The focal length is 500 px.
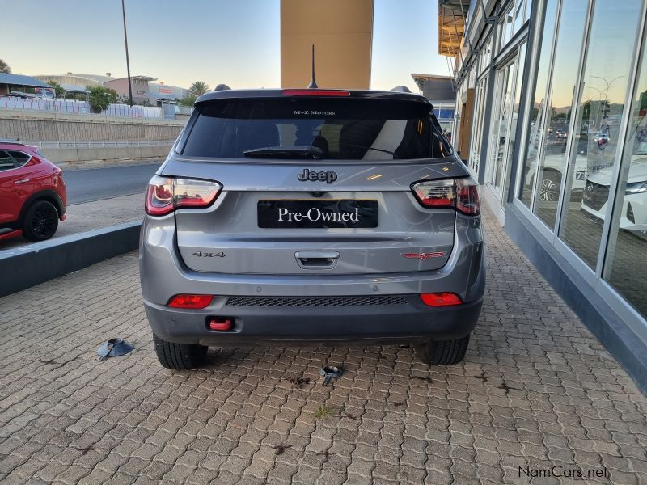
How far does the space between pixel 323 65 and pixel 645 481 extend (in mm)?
10997

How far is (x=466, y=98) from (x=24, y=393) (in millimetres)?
19150

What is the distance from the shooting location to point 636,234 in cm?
404

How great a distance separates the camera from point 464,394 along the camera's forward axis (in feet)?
10.4

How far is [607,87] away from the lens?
191 inches

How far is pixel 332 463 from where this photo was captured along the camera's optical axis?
8.25ft

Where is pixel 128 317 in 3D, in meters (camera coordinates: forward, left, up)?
(4.55, 1.77, -0.68)

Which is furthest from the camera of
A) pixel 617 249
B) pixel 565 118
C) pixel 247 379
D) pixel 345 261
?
pixel 565 118

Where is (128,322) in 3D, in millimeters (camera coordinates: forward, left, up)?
(4438, 1716, -703)

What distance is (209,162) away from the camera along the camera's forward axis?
268 cm

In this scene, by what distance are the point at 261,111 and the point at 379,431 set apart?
191cm

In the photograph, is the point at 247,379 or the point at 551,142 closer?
the point at 247,379

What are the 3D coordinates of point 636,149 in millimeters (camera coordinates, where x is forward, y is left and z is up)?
(3918, -2435, 728)

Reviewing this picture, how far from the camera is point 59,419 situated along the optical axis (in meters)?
2.90

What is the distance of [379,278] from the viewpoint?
2645mm

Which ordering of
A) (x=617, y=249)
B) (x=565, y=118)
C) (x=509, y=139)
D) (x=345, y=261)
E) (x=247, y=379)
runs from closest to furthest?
(x=345, y=261) → (x=247, y=379) → (x=617, y=249) → (x=565, y=118) → (x=509, y=139)

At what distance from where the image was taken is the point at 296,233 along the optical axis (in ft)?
8.63

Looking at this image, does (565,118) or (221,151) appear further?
(565,118)

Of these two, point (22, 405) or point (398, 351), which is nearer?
point (22, 405)

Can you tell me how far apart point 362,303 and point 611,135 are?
132 inches

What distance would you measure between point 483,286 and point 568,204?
130 inches

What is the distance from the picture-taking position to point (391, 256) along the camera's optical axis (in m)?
2.64

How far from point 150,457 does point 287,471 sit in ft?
2.35
